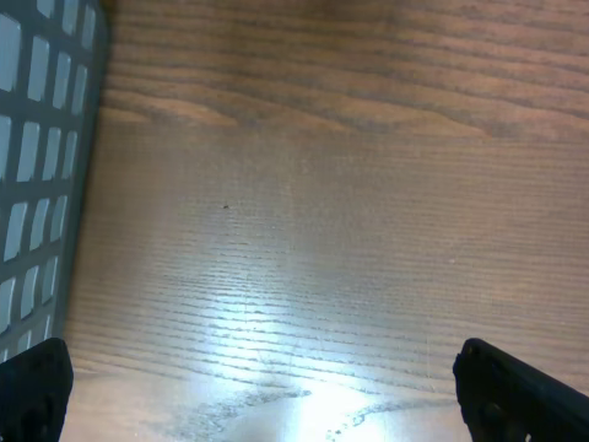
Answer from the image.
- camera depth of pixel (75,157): 233 mm.
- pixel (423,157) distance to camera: 268 mm.
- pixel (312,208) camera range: 270 mm.
